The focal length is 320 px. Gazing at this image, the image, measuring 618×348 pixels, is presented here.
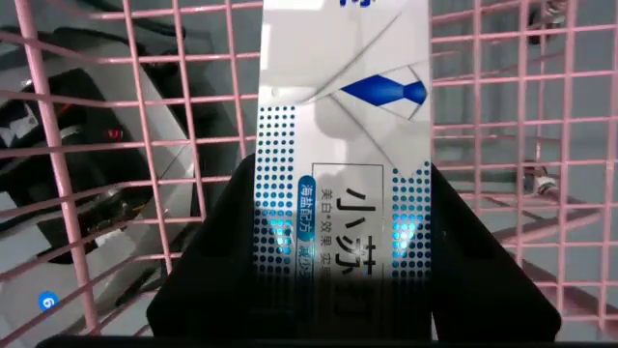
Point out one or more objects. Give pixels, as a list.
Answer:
- box [344,145]

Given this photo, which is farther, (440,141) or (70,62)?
(440,141)

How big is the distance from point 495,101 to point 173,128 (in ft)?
2.305

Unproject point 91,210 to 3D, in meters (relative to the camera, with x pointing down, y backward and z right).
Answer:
(0.079, -0.704, -0.464)

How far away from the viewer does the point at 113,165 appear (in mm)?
621

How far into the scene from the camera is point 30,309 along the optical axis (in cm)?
68.0

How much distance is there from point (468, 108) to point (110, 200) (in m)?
0.850

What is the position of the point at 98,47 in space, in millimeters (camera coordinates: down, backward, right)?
(-224, -562, -357)

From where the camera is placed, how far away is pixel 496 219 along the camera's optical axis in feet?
2.441

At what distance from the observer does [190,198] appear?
611 millimetres

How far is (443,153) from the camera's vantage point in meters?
0.764

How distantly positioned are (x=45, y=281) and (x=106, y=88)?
0.422 metres

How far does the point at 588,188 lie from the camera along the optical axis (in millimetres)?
733

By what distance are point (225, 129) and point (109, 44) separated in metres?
0.299

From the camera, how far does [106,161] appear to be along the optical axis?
2.029 feet

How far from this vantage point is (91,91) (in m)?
0.584
